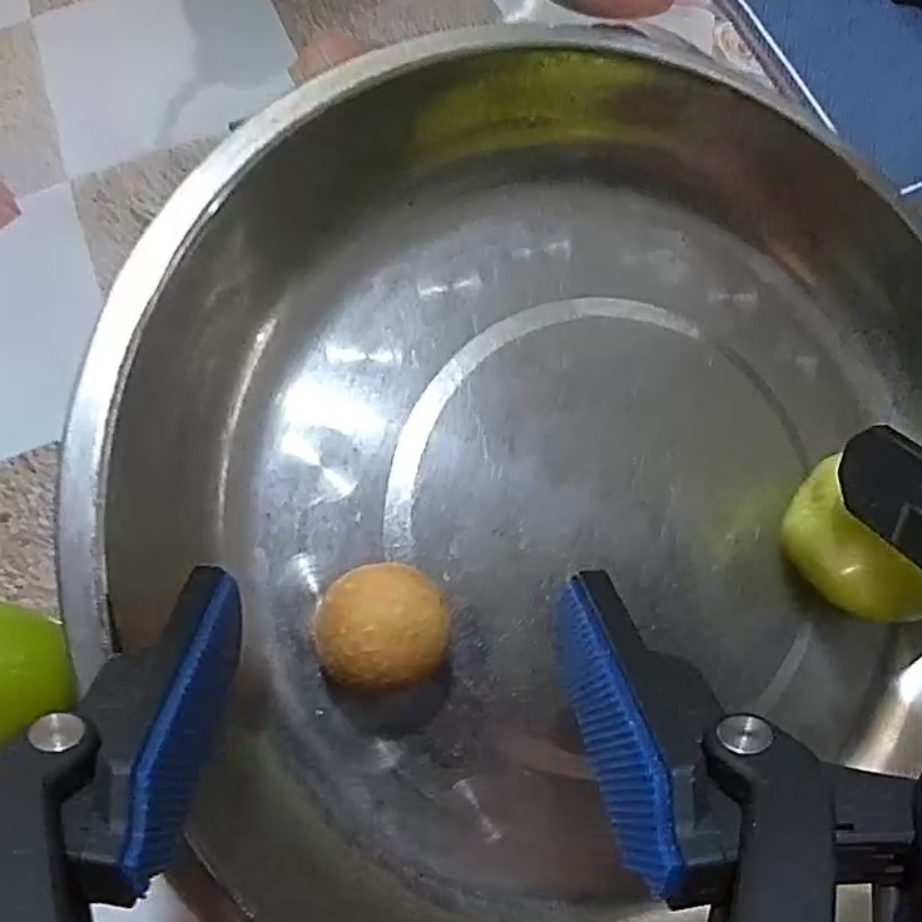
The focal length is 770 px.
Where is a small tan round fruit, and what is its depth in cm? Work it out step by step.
Position in the image: (381, 616)
Edges: (313, 626), (447, 626)
Size in the image = 447 - 313 = 134 px
Real size: about 2.5 cm
Distance = focal length * real size / size in the image = 770 * 2.5 / 134 = 14.4 cm
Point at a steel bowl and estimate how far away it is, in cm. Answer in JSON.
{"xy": [506, 311], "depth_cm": 18.1}
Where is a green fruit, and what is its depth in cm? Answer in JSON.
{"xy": [862, 576], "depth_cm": 14.8}
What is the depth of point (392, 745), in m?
0.145
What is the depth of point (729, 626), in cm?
16.4
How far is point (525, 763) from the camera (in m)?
0.148
